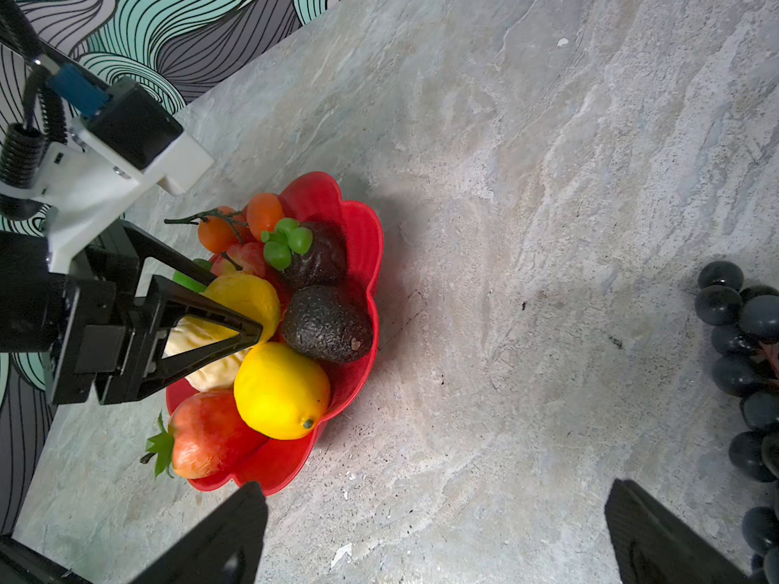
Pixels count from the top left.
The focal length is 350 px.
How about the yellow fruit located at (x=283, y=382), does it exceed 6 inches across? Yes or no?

No.

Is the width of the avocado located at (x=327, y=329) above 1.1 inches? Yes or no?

Yes.

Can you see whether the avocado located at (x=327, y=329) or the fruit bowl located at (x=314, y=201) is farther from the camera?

The fruit bowl.

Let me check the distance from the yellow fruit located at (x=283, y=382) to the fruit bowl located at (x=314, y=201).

Approx. 6.3 inches.

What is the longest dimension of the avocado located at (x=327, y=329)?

Approx. 2.7 inches.

